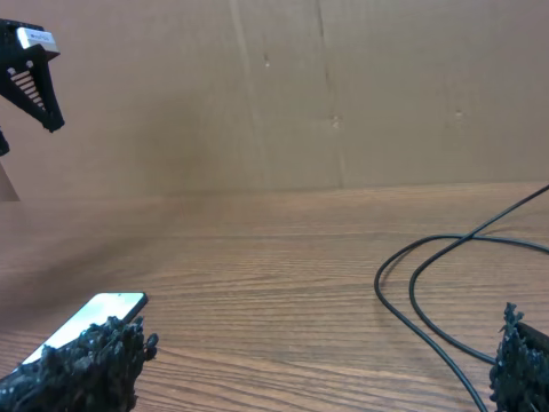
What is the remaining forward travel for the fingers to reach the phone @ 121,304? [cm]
Approx. 26.5 cm.

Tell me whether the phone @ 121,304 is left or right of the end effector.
Left.

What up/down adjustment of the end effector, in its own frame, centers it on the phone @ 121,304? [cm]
Down by 21.1 cm.

